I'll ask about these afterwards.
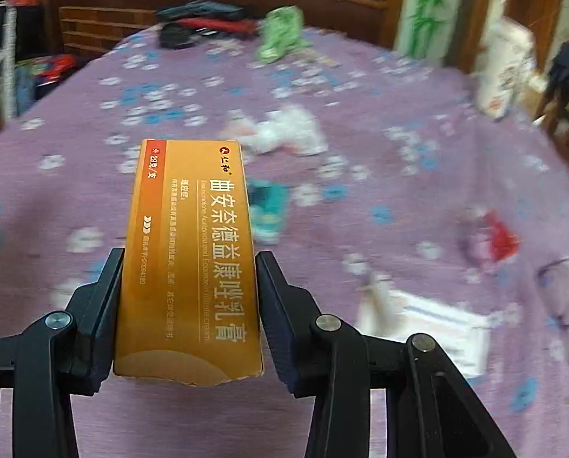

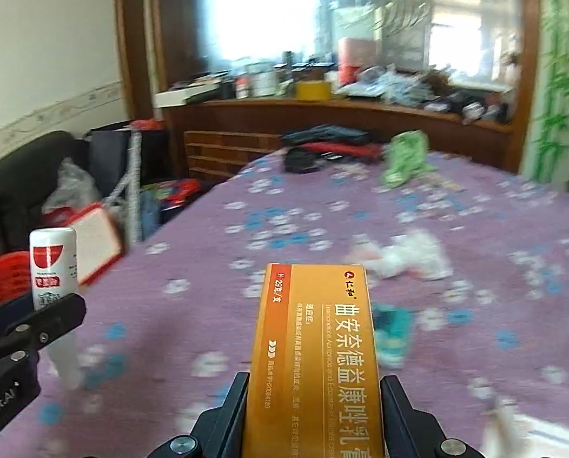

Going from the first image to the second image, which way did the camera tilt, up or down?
up

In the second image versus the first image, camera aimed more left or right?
left

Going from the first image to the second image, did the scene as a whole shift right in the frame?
yes

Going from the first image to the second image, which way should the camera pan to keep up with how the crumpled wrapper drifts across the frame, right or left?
right

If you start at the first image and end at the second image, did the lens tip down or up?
up

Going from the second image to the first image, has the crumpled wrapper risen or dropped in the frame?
risen

